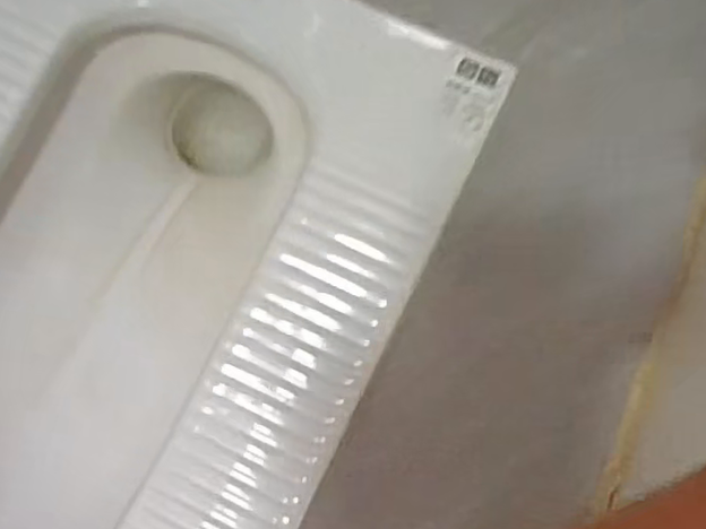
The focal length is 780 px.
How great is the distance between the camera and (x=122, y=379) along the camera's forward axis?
0.69m

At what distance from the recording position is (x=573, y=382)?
24.50 inches

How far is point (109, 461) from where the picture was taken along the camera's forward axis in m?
0.67

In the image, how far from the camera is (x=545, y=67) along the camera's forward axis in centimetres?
65.6

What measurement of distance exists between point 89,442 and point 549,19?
1.688 ft

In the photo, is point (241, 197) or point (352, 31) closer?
point (352, 31)

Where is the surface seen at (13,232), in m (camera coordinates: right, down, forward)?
(-0.288, -0.027, 0.641)

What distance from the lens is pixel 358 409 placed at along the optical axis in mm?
555

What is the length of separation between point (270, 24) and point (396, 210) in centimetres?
17.5

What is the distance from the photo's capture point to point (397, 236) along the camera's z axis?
23.77 inches

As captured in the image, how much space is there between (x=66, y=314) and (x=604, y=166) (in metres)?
0.46

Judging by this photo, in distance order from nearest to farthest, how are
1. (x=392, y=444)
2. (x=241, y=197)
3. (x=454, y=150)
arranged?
(x=392, y=444) < (x=454, y=150) < (x=241, y=197)

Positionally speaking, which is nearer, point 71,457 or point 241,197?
point 71,457

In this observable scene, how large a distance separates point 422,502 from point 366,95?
0.32 metres

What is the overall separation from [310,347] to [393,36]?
25.2 cm

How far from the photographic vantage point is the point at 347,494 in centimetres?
54.5

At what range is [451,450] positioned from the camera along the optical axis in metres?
0.59

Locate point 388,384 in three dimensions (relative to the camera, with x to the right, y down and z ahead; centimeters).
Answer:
(2.5, 8.9, 56.9)

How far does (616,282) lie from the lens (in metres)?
0.64

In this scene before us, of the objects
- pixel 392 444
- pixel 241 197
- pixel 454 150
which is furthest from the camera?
pixel 241 197

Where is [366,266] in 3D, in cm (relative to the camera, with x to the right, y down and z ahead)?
(0.8, 0.4, 59.2)

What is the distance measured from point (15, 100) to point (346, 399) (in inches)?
13.51

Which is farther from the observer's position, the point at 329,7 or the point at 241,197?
the point at 241,197
